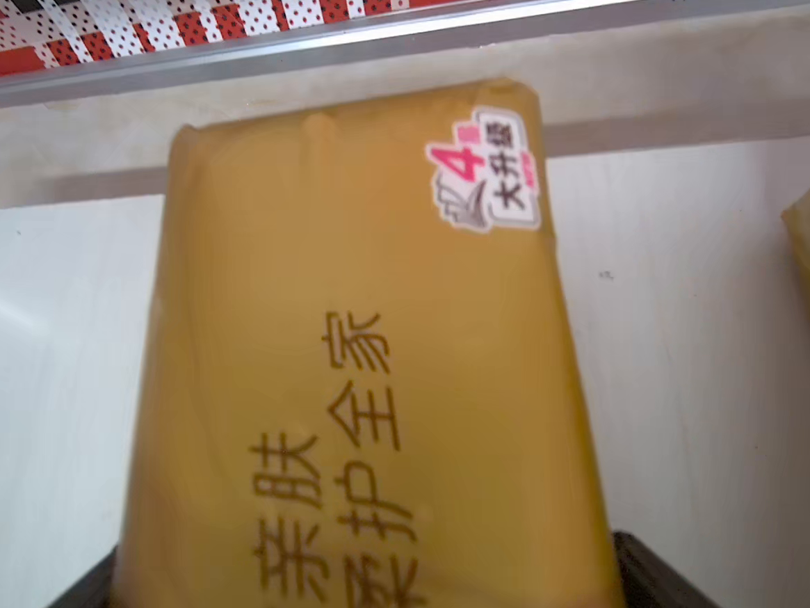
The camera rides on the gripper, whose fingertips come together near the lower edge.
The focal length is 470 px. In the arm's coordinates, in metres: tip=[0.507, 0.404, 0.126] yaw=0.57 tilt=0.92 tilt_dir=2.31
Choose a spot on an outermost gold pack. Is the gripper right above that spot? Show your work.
Outermost gold pack: at (368, 563)
Going straight down, the gripper lands at: (371, 575)
Offset right in the picture ≈ 0.008 m
Offset up in the picture ≈ 0.003 m
Picture right, in the arm's axes = (cos(yaw), sin(yaw)) = (cos(0.57), sin(0.57)) = (0.842, 0.540)
Picture up, in the arm's axes = (-sin(yaw), cos(yaw)) = (-0.540, 0.842)
Move = offset right × picture right + offset up × picture up = 0.008 × (0.842, 0.540) + 0.003 × (-0.540, 0.842) = (0.005, 0.007) m
Goal = tip + move = (0.507, 0.404) + (0.005, 0.007) = (0.512, 0.411) m
Length of the move = √(0.005² + 0.007²) = 0.009 m
Lined up (within 0.02 m)? 0.009 < 0.02, so yes
